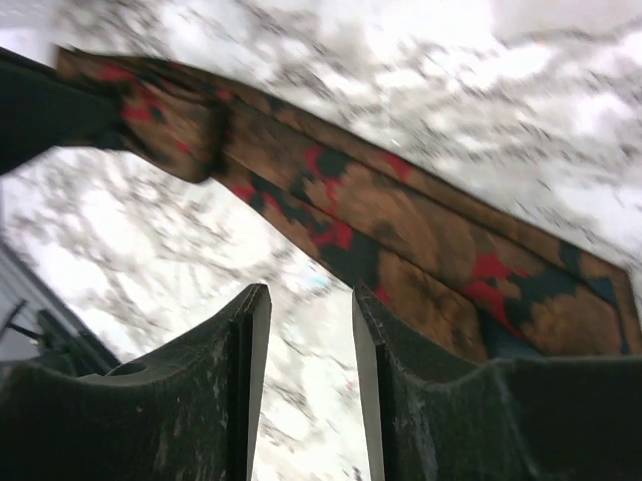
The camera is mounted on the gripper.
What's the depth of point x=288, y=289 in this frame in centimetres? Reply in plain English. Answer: That's 25.0 centimetres.
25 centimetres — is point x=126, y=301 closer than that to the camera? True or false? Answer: false
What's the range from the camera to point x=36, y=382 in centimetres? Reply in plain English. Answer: Approximately 3.5 centimetres.
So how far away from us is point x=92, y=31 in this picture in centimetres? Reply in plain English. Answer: That's 33.4 centimetres.
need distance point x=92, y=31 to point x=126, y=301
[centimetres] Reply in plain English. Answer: I get 24.1 centimetres.
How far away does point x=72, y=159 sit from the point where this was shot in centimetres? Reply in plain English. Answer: Somewhere near 39.2 centimetres.
